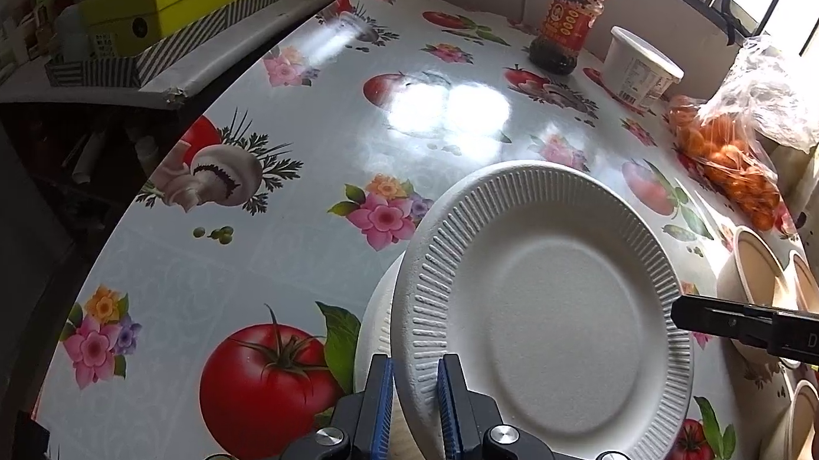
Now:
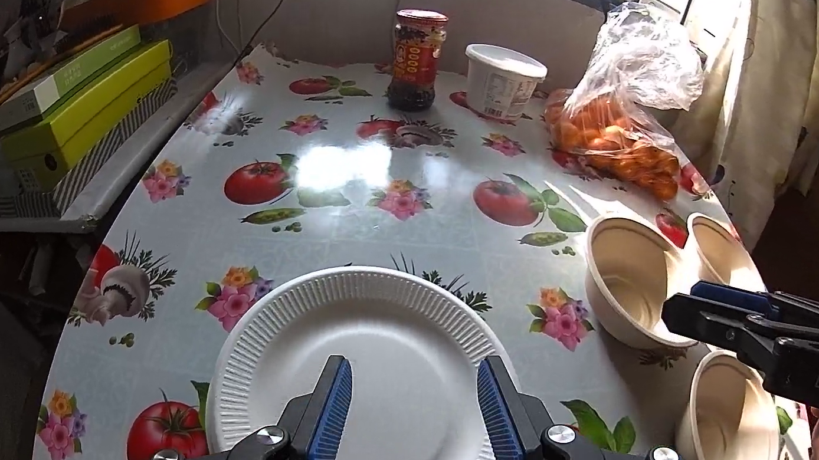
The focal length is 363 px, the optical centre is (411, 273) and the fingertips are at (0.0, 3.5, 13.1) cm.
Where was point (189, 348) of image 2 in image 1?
[315, 259]
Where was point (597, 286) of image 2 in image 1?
[744, 292]
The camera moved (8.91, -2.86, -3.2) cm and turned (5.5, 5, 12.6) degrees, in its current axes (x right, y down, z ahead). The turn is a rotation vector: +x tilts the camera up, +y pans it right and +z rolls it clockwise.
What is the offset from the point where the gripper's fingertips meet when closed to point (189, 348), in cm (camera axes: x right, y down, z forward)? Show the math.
Same point in image 1: (315, 259)
Lens distortion: too large to triangulate
Estimated depth ≈ 21.3 cm
Right of the camera ≈ -15.3 cm
Down from the camera ≈ 5.2 cm
From the fingertips = (right, down, depth) - fingertips = (-15.3, 5.2, 21.3) - (0.0, 3.5, 13.1) = (-15.3, 1.7, 8.2) cm
If I closed now, would that point be between the fingertips? no
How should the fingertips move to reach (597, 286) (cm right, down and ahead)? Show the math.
Same point in image 1: (744, 292)
Lens distortion: too large to triangulate
Estimated depth ≈ 22.4 cm
Right of the camera ≈ 12.7 cm
Down from the camera ≈ 0.9 cm
From the fingertips = (right, down, depth) - fingertips = (12.7, 0.9, 22.4) - (0.0, 3.5, 13.1) = (12.7, -2.6, 9.3) cm
If I closed now, would that point be between the fingertips? no
